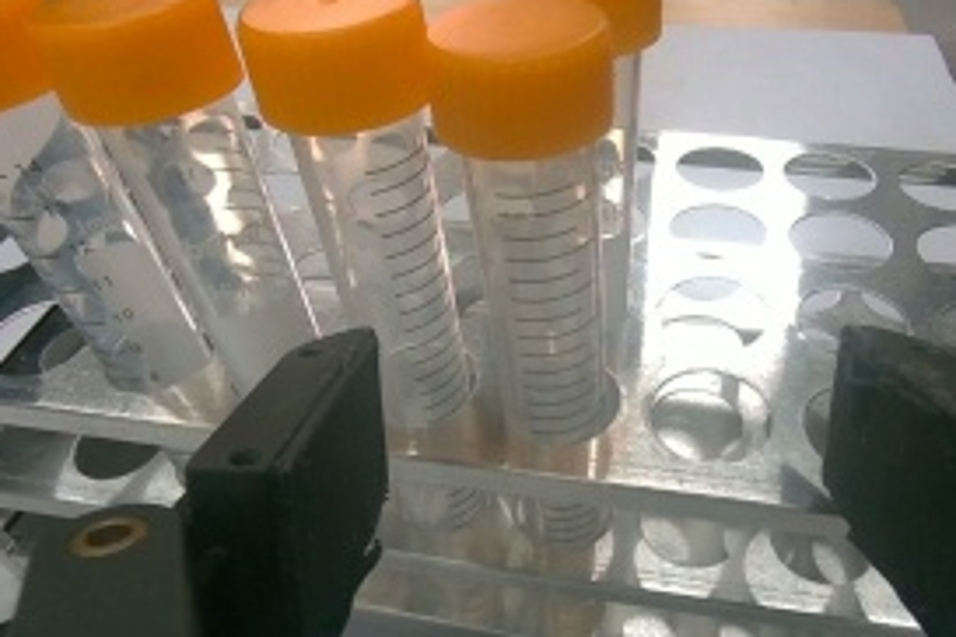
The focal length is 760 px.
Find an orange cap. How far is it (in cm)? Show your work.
Position in the image: (134, 29)
Endpoints: (53, 76), (223, 19)
Size in the image = √((223 - 53)² + (76 - 19)²) = 179 px
True size ≈ 1.9 cm
Distance from the camera = focal length · true size / size in the image = 760 · 1.9 / 179 = 8.1 cm
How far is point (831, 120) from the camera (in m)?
0.32
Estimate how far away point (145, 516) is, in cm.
7.0
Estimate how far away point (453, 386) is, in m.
0.12
